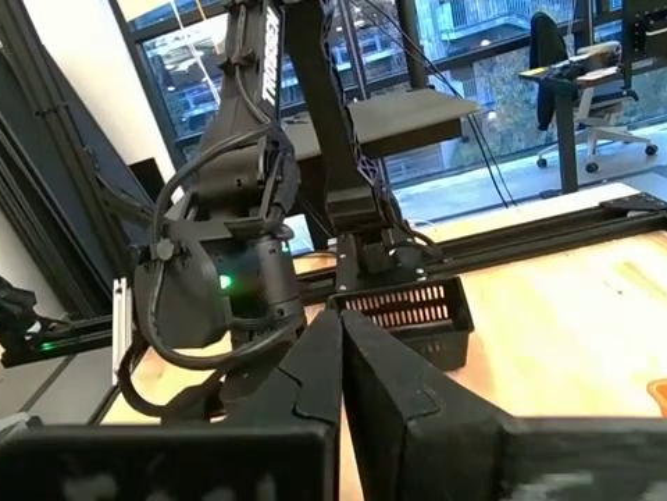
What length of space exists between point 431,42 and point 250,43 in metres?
3.325

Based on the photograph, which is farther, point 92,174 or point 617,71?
point 617,71

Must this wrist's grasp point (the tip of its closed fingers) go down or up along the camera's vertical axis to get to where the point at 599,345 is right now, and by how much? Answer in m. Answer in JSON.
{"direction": "down", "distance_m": 0.073}

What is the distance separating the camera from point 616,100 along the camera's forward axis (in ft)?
10.583

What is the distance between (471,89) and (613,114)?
98.0cm

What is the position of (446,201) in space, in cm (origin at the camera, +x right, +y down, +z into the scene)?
(80.5, -35.5, 330.2)

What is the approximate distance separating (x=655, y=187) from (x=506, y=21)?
1480 millimetres

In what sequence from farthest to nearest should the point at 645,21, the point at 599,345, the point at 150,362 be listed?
the point at 645,21 → the point at 150,362 → the point at 599,345

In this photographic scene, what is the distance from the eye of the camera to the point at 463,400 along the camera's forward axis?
65mm

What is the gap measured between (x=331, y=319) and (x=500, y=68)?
144.34 inches

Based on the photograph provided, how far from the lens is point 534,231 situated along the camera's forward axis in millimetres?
668

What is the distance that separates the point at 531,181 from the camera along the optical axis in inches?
127.56

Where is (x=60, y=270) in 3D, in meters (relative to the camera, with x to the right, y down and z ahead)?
(-1.711, 0.126, 2.668)

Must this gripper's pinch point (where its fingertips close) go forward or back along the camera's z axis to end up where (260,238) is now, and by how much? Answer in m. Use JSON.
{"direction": "forward", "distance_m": 0.181}

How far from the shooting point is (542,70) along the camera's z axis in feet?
8.470

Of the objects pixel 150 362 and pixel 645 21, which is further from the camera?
pixel 645 21

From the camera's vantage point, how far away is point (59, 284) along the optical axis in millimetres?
2749

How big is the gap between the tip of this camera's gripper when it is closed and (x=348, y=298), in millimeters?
456

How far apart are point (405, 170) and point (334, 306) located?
321.5cm

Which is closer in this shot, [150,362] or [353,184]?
[353,184]

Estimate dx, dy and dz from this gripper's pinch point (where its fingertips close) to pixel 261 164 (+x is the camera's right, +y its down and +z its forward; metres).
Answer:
(-0.050, -0.076, 0.188)

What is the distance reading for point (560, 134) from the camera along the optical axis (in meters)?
2.692

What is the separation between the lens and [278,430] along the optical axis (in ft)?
0.113

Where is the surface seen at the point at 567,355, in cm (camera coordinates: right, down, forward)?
(22.3, 10.1, 44.6)

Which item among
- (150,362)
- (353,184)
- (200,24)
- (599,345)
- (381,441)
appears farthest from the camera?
(200,24)

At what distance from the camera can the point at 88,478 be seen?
34 millimetres

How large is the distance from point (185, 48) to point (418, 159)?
1.979m
